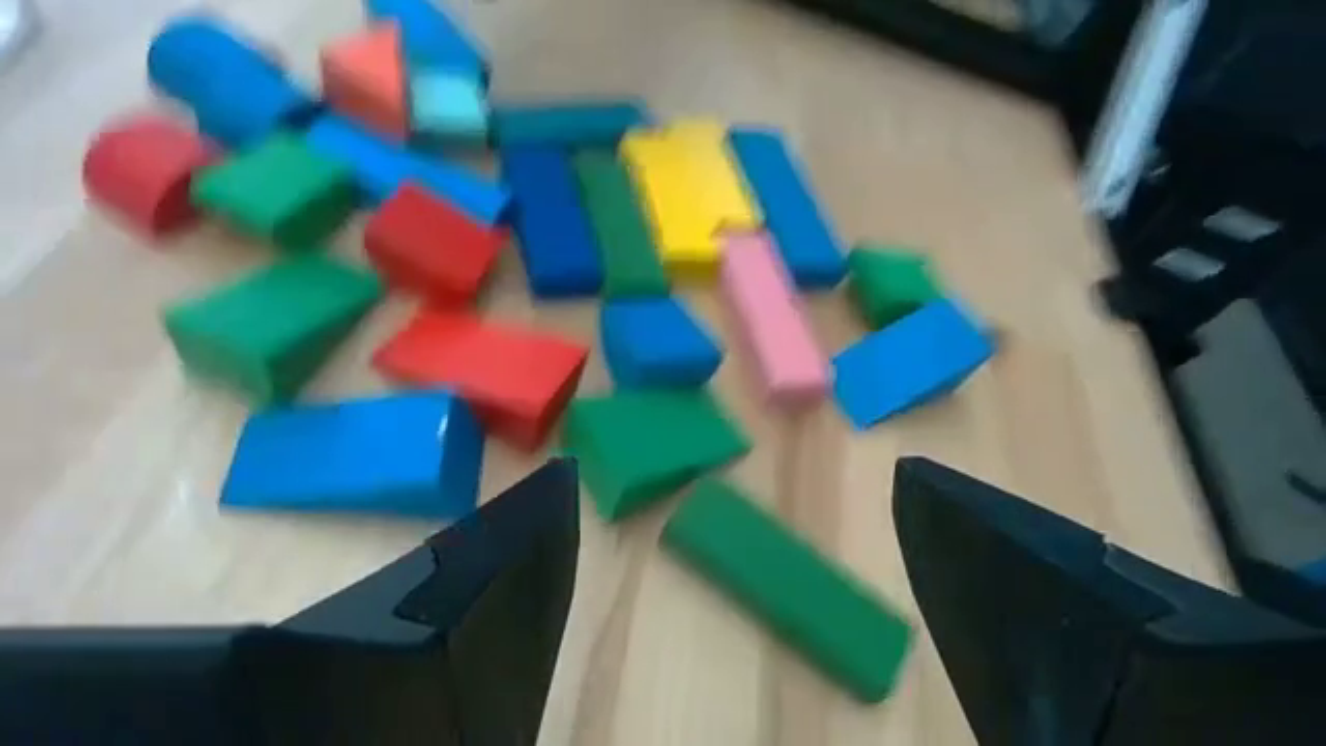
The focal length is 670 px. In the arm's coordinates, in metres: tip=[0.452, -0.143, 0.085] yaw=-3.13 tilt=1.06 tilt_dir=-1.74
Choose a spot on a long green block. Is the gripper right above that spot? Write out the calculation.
Long green block: at (788, 591)
Spot straight below the gripper: (606, 650)
Error right in the picture ≈ 0.047 m
Error up in the picture ≈ 0.016 m
Picture right, in the arm's axes = (cos(yaw), sin(yaw)) = (cos(-3.13), sin(-3.13)) = (-1.000, -0.012)
Picture up, in the arm's axes = (-sin(yaw), cos(yaw)) = (0.012, -1.000)
Move = error right · picture right + error up · picture up = 0.047 · (-1.000, -0.012) + 0.016 · (0.012, -1.000) = (-0.047, -0.017) m
Target = tip + move = (0.452, -0.143) + (-0.047, -0.017) = (0.405, -0.160) m
Distance to move = √((-0.047)² + (-0.017)²) = 0.050 m
Lined up (within 0.02 m)? 0.050 ≥ 0.02, so no
